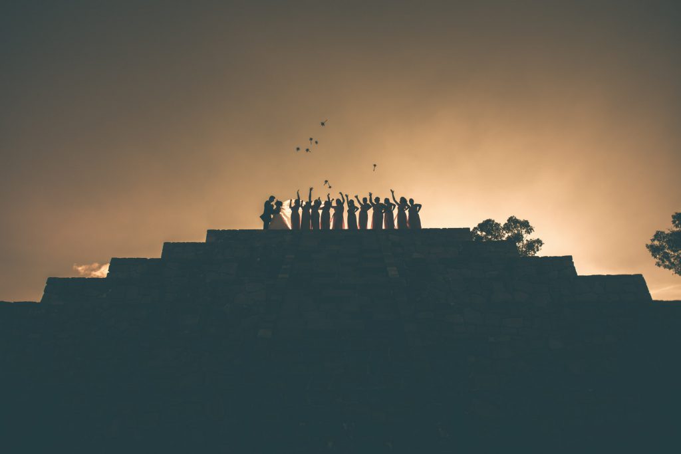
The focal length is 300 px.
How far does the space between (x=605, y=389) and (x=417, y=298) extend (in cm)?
388

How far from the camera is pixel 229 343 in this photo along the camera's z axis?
6715 millimetres

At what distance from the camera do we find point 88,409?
5750 millimetres

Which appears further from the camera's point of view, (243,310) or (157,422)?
(243,310)

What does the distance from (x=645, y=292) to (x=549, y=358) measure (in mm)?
3646

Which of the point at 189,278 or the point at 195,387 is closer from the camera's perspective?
the point at 195,387

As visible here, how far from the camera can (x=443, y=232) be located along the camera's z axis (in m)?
9.98

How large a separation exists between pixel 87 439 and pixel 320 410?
421cm

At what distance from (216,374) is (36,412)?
11.7 feet

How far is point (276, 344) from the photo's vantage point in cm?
627

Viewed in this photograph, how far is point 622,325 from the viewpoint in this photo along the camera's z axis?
22.8ft

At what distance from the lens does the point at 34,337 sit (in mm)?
7184

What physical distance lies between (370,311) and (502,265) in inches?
160

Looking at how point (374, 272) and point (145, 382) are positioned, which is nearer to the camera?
point (145, 382)

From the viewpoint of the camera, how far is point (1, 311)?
24.2 ft

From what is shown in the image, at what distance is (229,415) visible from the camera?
17.4ft

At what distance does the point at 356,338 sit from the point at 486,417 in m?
2.61

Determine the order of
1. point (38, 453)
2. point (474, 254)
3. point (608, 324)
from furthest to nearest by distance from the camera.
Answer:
1. point (474, 254)
2. point (608, 324)
3. point (38, 453)

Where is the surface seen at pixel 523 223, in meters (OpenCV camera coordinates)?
(12.05, -0.26, 19.81)

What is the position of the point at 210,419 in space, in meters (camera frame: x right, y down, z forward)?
(-2.33, 3.44, 5.38)

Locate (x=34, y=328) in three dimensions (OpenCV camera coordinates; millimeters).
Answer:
(-7424, 2467, 7273)

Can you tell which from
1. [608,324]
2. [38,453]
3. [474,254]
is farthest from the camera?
[474,254]

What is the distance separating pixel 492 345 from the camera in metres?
6.66
